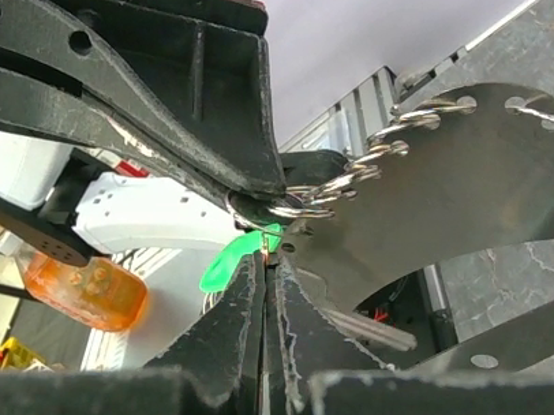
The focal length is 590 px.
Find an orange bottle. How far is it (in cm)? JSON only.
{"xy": [96, 292], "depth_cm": 77.4}
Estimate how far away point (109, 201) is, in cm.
51.3
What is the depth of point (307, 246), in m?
0.164
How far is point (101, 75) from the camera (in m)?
0.185
